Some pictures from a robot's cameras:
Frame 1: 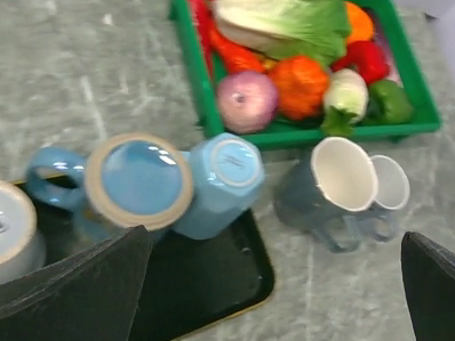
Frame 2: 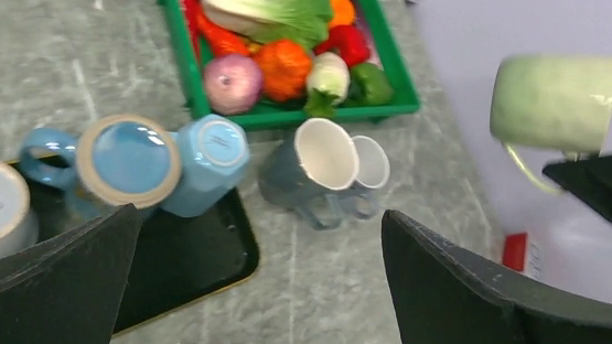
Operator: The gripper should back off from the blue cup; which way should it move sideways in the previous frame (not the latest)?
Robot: right
